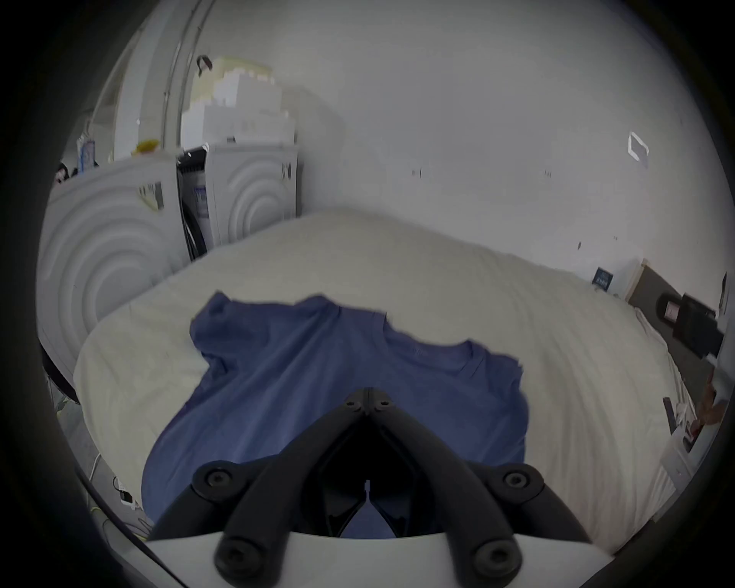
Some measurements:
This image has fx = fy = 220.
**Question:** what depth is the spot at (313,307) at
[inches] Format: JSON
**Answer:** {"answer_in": 14.1}

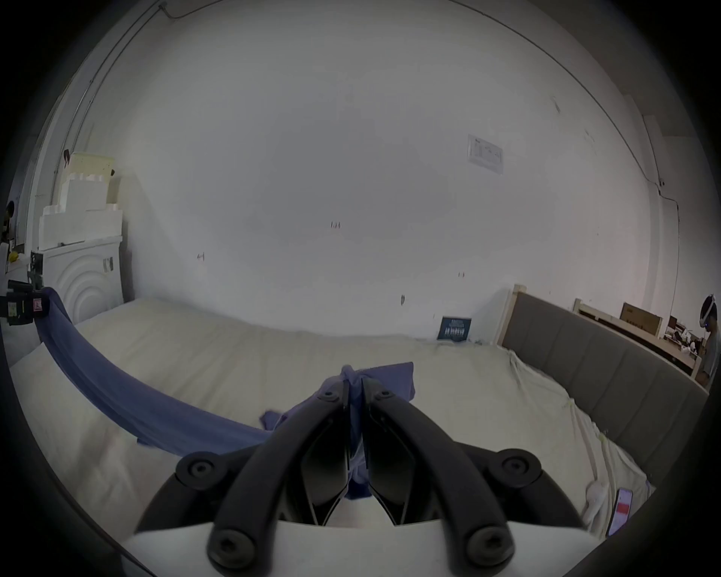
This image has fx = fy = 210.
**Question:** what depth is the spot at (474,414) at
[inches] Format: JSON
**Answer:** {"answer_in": 18.5}

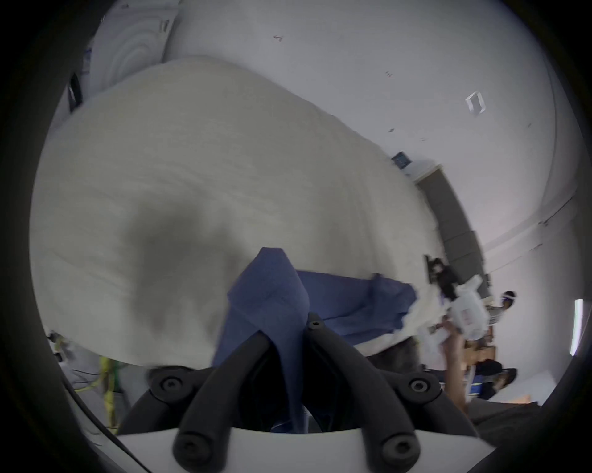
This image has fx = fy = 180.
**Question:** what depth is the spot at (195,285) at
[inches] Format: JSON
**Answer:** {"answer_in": 8.4}

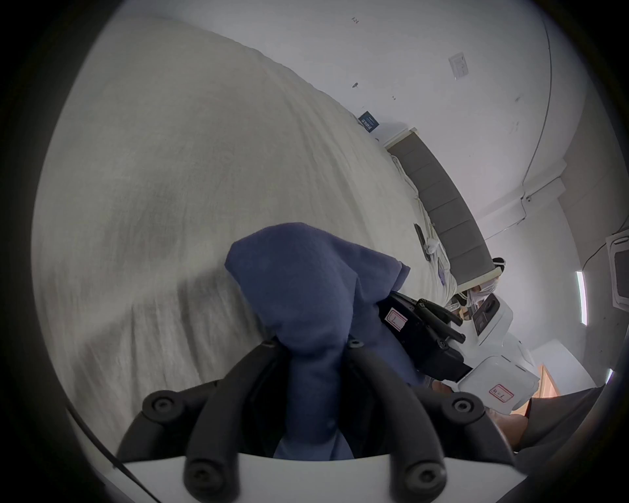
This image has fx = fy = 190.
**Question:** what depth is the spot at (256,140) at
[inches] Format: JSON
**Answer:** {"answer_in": 6.7}

